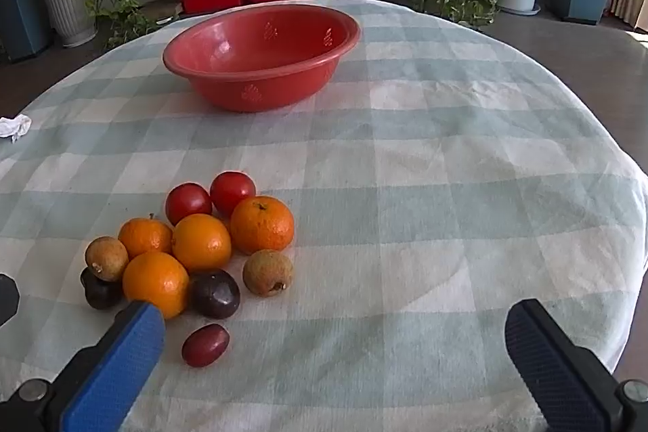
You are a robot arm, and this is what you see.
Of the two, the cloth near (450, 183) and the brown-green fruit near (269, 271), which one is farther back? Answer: Probably the cloth.
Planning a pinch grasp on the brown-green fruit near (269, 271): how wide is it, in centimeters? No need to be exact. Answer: 3 cm or so.
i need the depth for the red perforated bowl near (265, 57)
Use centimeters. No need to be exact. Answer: Looks like 47 cm.
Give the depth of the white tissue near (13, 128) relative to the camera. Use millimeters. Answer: It's roughly 374 mm from the lens.
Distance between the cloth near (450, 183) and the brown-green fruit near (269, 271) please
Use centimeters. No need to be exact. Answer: Just about 15 cm.
